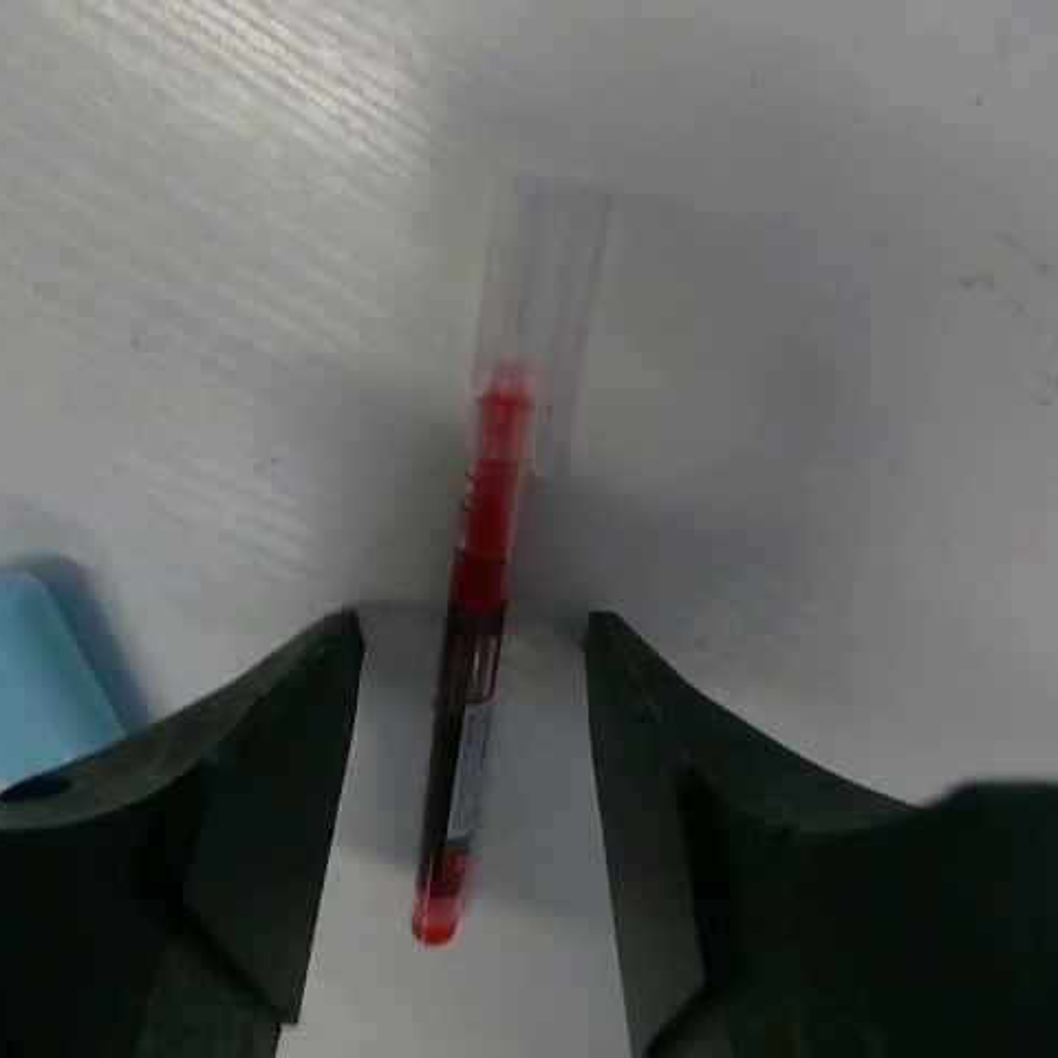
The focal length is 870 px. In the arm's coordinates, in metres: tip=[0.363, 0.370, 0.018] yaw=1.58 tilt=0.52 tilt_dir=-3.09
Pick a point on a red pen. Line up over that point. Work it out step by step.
Red pen: at (549, 225)
Going straight down, the gripper lands at: (468, 633)
Offset right in the image: about 0.013 m
Offset up in the image: about 0.067 m
Image right, in the arm's axes = (cos(yaw), sin(yaw)) = (cos(1.58), sin(1.58)) = (-0.009, 1.000)
Image up, in the arm's axes = (-sin(yaw), cos(yaw)) = (-1.000, -0.009)
Move = offset right * image right + offset up * image up = 0.013 * (-0.009, 1.000) + 0.067 * (-1.000, -0.009) = (-0.067, 0.012) m
Target = tip + move = (0.363, 0.370) + (-0.067, 0.012) = (0.296, 0.382) m
Length of the move = sqrt((-0.067)^2 + 0.012^2) = 0.068 m
Lined up already (within 0.02 m)? 0.068 >= 0.02, so no
